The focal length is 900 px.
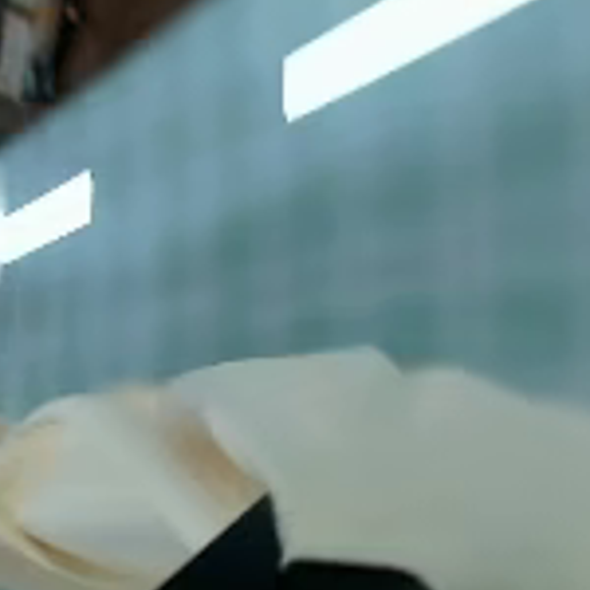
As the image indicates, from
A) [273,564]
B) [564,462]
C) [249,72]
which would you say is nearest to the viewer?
[273,564]

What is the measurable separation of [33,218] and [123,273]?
0.172m

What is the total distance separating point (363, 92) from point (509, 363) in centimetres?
16.7

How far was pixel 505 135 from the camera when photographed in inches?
15.81

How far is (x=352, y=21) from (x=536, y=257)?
0.179 m

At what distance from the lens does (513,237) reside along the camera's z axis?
39.8 cm

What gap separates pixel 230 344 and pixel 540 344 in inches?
8.57

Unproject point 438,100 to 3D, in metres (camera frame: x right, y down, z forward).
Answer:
(0.068, -0.092, 0.432)

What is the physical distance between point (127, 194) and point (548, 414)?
387mm

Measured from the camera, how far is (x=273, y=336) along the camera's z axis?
518 mm

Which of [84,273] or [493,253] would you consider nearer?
[493,253]

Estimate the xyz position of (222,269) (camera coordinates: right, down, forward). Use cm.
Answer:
(-4.6, -1.6, 56.5)

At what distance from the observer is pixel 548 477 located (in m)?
0.369

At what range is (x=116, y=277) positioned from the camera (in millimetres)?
665

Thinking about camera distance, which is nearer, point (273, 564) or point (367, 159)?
point (273, 564)

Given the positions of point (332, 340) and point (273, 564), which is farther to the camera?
point (332, 340)

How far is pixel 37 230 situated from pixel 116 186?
13.3cm

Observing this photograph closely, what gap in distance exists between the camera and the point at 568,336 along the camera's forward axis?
37.4 centimetres

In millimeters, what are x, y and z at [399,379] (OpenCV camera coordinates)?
(49, 40, 426)

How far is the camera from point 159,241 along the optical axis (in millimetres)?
625

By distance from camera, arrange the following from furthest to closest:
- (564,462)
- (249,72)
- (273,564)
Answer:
(249,72), (564,462), (273,564)

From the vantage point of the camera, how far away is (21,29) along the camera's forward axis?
241.6cm

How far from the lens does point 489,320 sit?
1.330 feet
